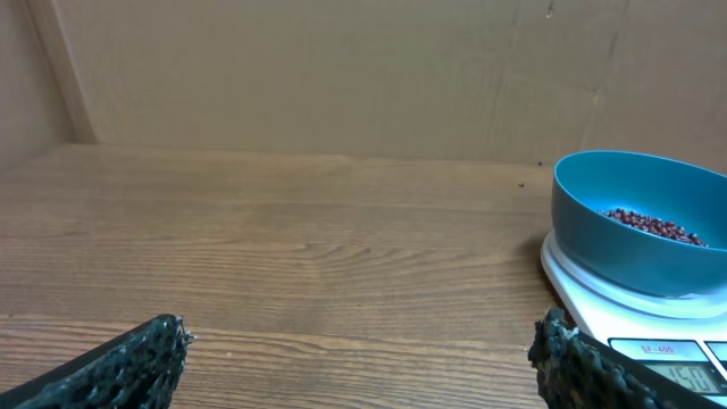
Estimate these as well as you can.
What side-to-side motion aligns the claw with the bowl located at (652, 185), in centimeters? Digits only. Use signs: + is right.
29
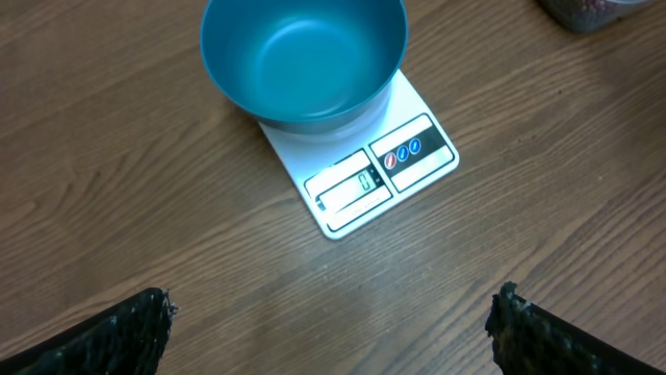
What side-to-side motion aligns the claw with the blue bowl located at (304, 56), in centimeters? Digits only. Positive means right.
-3
